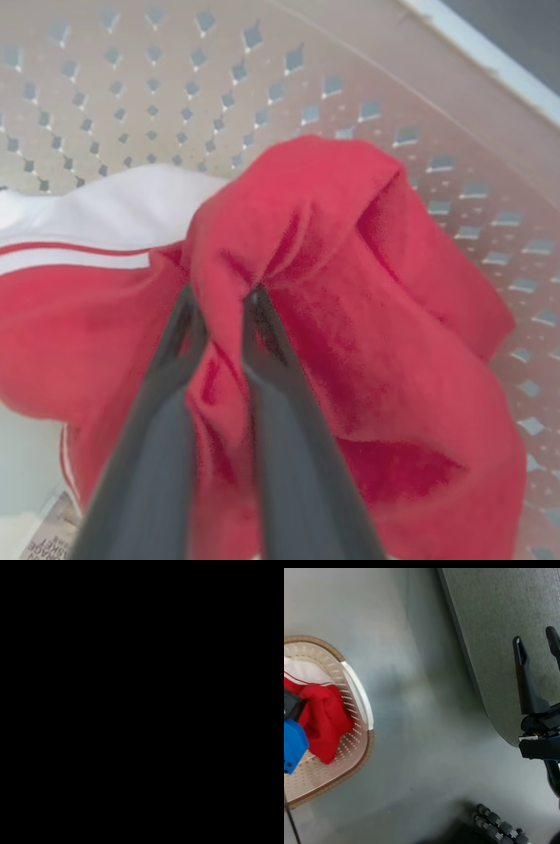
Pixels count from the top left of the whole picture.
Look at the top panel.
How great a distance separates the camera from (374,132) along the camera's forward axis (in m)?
0.132

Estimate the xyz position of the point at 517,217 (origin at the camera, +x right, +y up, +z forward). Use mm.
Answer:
(64, 17, 131)

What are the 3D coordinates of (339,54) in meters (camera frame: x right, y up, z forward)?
(0.015, 0.056, 0.114)

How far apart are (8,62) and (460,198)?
0.127 meters

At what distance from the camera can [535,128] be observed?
0.358 feet

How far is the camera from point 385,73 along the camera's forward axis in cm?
11.4

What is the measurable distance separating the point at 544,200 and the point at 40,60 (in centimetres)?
13.5

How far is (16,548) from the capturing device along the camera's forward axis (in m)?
0.186

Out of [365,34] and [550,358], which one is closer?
[365,34]

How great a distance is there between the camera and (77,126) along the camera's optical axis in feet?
0.464

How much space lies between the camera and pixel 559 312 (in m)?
0.141

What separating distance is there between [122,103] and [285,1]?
61 millimetres

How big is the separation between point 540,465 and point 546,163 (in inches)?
3.74

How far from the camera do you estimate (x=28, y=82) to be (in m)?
0.117

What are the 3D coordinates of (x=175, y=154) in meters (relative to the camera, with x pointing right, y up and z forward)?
(-0.038, 0.046, 0.165)

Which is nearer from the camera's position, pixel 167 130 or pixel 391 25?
pixel 391 25

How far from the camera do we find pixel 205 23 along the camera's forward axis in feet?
0.373

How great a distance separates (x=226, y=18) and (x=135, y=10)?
0.90 inches

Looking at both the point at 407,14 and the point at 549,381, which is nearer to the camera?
the point at 407,14

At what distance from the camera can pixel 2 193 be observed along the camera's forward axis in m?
0.149
